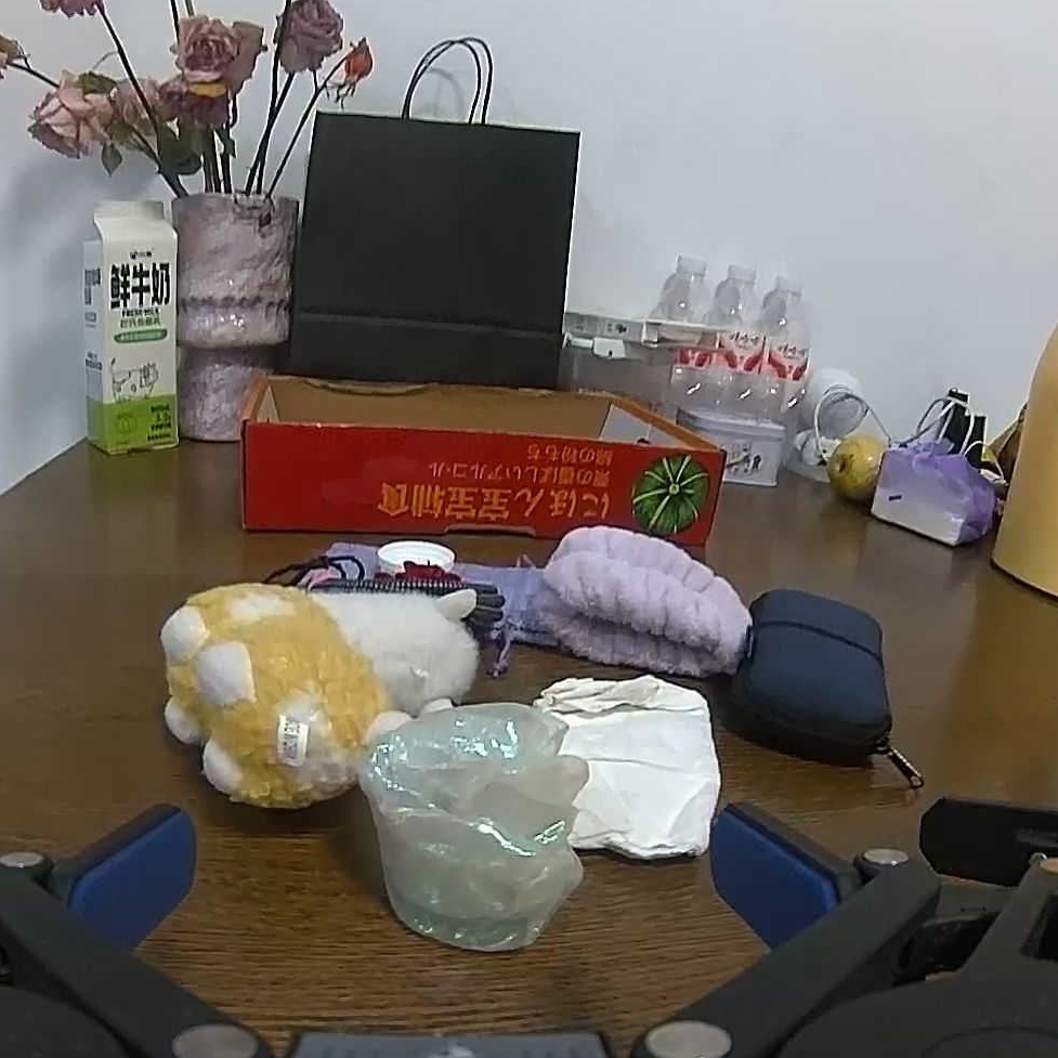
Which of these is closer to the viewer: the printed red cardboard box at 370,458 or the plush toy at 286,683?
The plush toy

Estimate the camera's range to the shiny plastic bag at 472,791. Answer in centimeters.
19.6 cm

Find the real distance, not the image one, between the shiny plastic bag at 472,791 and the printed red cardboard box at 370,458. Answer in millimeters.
339 mm

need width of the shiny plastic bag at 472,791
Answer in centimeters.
5.2 cm

